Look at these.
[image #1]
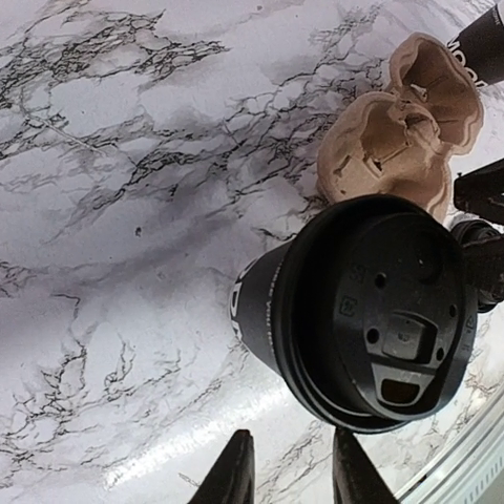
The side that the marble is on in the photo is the left.
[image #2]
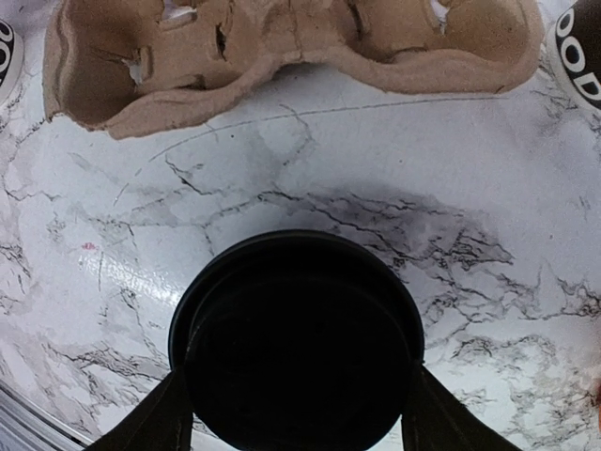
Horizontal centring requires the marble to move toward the left.
